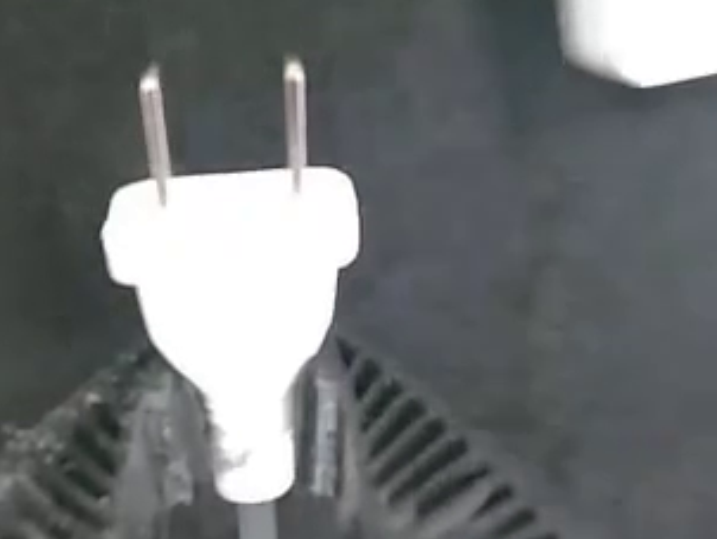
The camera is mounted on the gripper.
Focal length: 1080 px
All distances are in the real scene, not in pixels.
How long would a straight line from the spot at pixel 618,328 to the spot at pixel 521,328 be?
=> 1.4 cm
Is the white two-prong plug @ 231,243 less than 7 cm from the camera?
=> No
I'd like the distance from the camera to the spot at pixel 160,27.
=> 12.4 cm
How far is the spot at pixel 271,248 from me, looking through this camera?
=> 11.2 cm
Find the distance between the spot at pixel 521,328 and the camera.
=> 14.6 cm
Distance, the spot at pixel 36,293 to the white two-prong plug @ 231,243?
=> 3.3 cm
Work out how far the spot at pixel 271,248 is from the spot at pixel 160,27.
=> 3.2 cm
